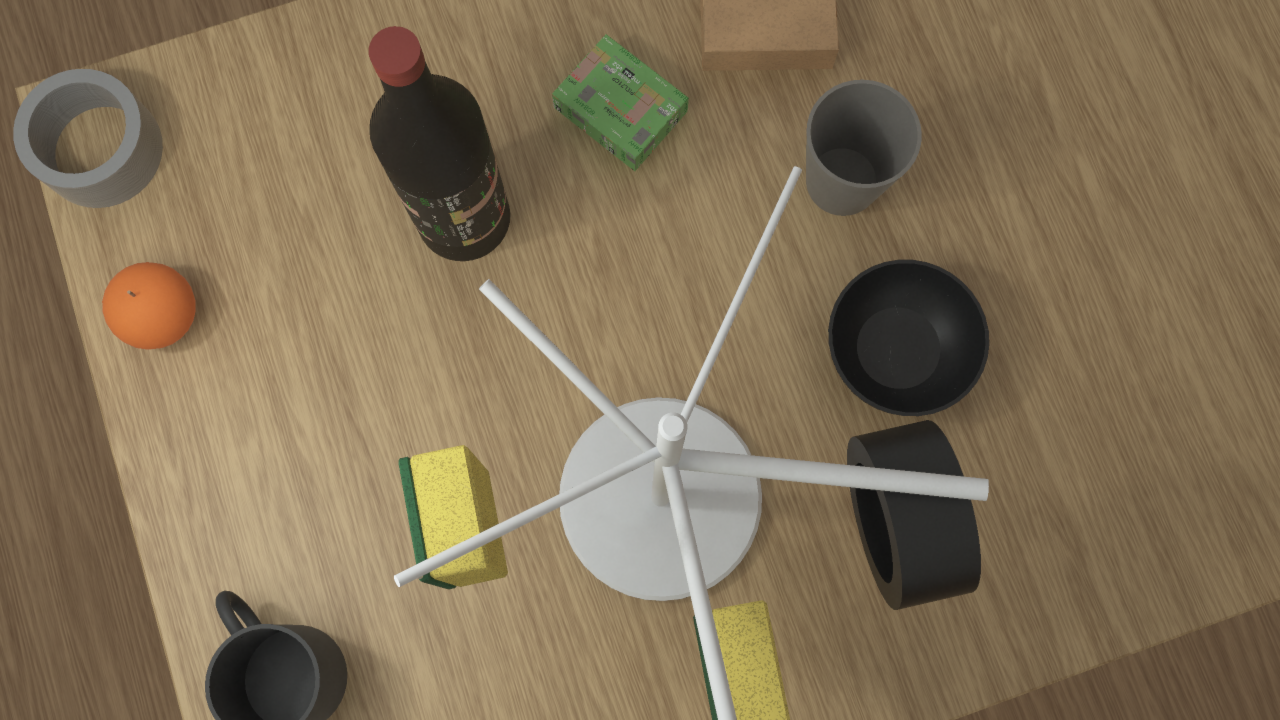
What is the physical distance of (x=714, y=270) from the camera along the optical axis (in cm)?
102.5

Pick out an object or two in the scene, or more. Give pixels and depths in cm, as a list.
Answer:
- sponge (451, 514): 66.0 cm
- bottle (436, 151): 82.4 cm

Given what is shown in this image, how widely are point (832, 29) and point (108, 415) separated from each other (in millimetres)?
649

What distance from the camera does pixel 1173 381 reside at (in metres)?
1.01

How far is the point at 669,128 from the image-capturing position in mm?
1040

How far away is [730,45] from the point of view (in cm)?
102.6

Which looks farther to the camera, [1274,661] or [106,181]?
[1274,661]

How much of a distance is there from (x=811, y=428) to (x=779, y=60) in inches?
11.87

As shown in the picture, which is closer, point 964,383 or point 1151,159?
point 964,383

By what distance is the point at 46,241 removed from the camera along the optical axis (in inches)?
70.23

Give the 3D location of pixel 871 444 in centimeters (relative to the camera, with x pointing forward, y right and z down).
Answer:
(77.0, 13.9, 5.1)

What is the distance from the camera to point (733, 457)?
2.448ft

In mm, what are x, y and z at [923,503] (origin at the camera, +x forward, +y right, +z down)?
(740, 164, 83)

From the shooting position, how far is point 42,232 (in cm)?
178.6

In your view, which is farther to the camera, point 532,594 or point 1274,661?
point 1274,661

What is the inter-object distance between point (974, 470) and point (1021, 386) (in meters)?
0.08

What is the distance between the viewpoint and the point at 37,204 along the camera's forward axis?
1795 millimetres

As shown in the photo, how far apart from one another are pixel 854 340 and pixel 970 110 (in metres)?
0.22
